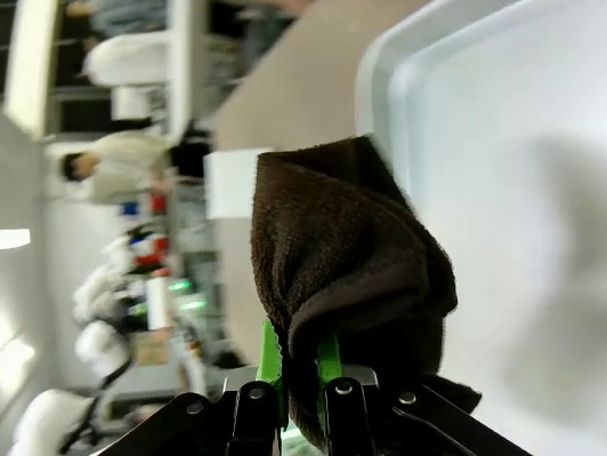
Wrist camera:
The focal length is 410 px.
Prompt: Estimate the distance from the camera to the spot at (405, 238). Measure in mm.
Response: 118

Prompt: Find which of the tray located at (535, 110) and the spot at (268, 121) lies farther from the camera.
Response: spot at (268, 121)

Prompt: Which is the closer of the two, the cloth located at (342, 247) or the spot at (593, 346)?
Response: cloth located at (342, 247)

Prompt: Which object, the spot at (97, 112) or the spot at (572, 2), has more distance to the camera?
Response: spot at (97, 112)

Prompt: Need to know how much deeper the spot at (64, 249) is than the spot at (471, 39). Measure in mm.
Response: 4129

